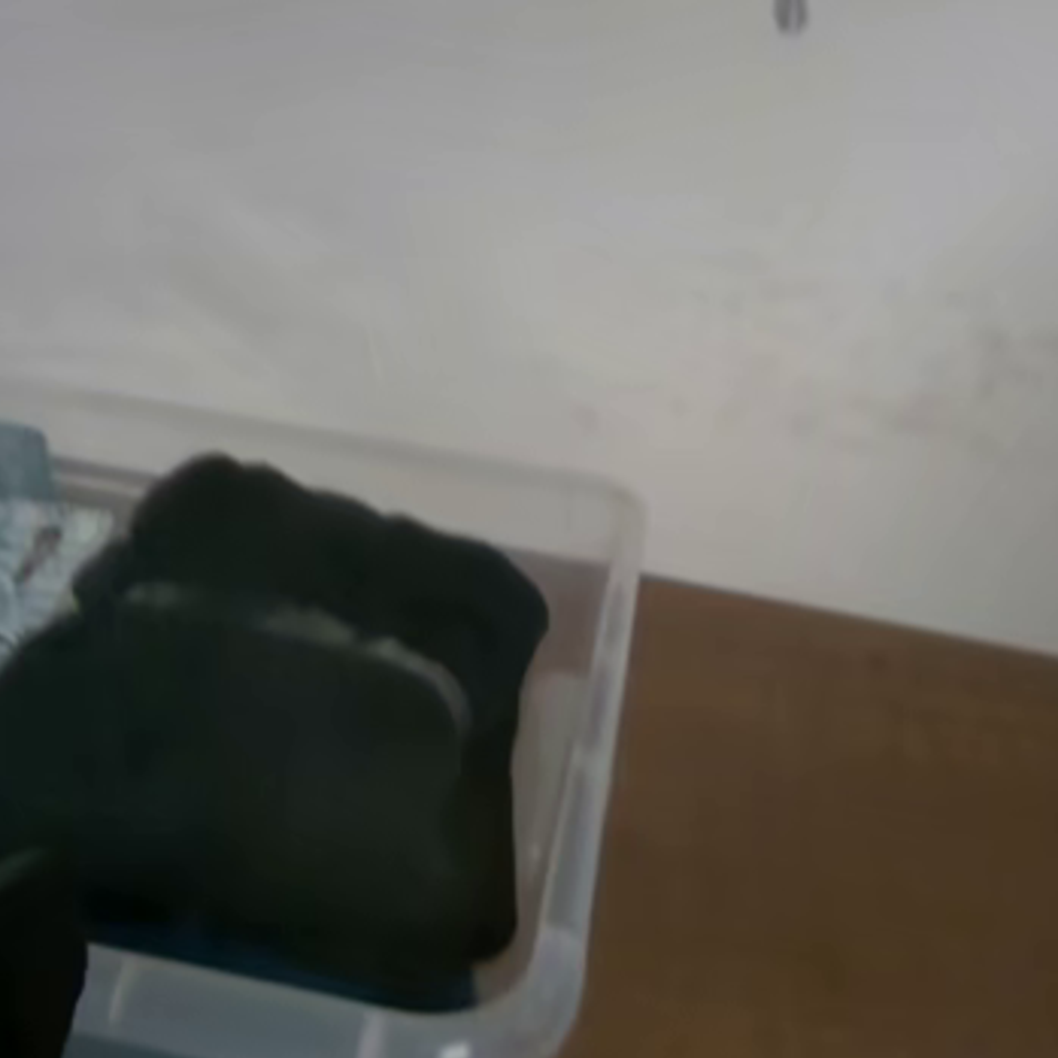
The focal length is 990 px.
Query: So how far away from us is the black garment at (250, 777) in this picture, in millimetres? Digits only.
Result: 208
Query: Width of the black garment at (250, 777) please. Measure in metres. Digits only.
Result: 0.121
